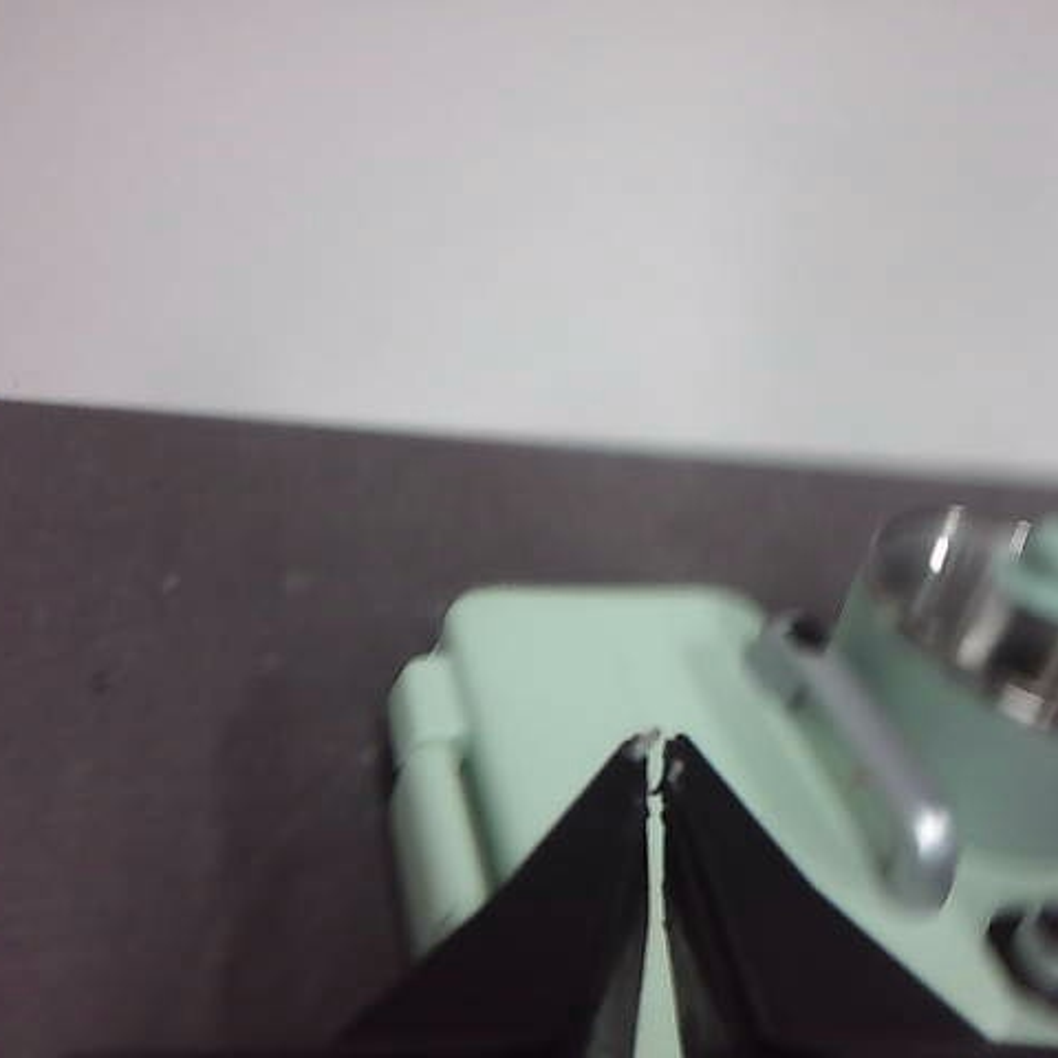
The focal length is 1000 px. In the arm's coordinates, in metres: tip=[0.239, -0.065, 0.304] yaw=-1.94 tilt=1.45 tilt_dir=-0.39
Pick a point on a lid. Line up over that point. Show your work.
Lid: pixel (1015, 605)
Where the gripper would land: below the picture
Offset right in the picture ≈ 0.191 m
Offset up in the picture ≈ 0.295 m
Picture right, in the arm's axes = (cos(yaw), sin(yaw)) = (cos(-1.94), sin(-1.94)) = (-0.361, -0.933)
Picture up, in the arm's axes = (-sin(yaw), cos(yaw)) = (0.933, -0.361)
Move = offset right × picture right + offset up × picture up = 0.191 × (-0.361, -0.933) + 0.295 × (0.933, -0.361) = (0.206, -0.285) m
Goal = tip + move = (0.239, -0.065) + (0.206, -0.285) = (0.445, -0.350) m
Distance to move = √(0.206² + (-0.285)²) = 0.352 m
Lined up to begin with (within 0.02 m)? 0.352 ≥ 0.02, so no
